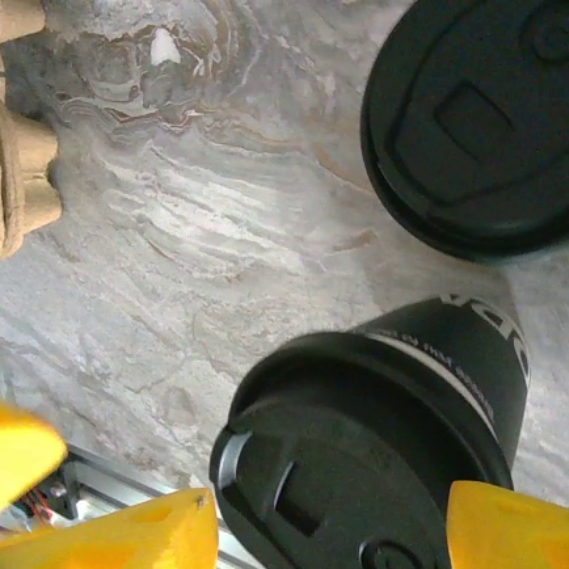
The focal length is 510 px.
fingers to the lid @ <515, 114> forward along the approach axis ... 8 cm
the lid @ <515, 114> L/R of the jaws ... right
